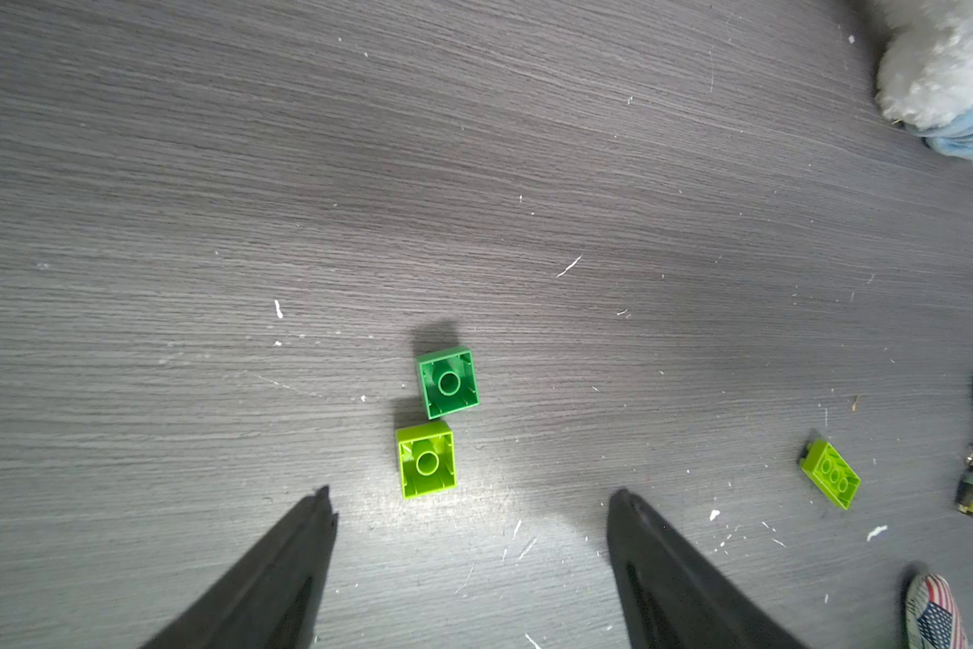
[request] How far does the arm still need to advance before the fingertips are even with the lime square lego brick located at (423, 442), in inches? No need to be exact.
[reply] 4 in ahead.
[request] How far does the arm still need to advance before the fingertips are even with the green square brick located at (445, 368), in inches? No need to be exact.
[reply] 4 in ahead.
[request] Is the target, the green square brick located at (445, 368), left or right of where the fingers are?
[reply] From what I can see, left.
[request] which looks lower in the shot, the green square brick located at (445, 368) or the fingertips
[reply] The fingertips are lower in the shot.
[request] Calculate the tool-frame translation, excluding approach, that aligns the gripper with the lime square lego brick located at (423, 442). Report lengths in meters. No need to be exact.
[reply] The gripper should go 0.02 m left and 0.07 m down.
